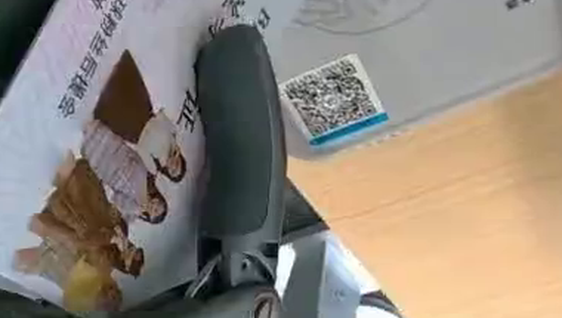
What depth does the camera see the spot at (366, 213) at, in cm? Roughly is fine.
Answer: 25
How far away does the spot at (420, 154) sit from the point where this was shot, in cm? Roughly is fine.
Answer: 23
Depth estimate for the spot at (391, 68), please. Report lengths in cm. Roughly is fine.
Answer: 16
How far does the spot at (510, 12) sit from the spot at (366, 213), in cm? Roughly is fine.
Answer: 11
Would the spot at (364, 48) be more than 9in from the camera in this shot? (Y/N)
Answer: N
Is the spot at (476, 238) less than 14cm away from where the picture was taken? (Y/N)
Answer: N
